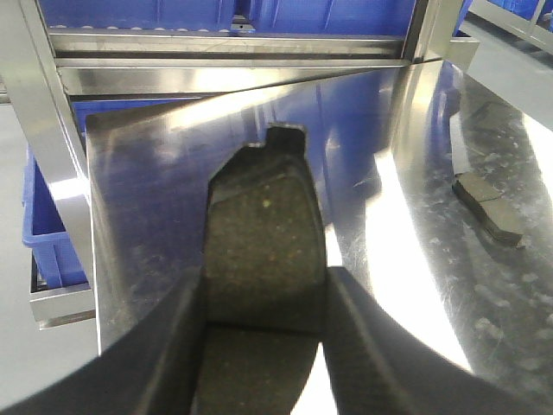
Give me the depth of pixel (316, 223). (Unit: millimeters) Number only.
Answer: 111
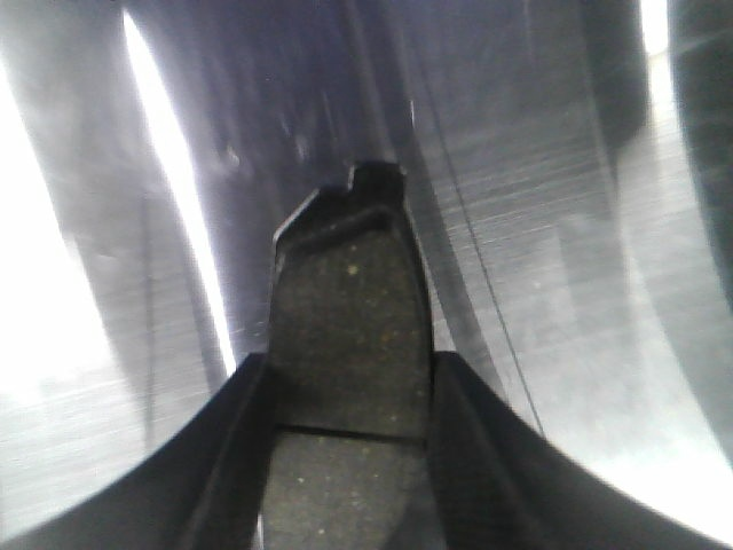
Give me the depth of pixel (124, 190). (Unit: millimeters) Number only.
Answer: 228
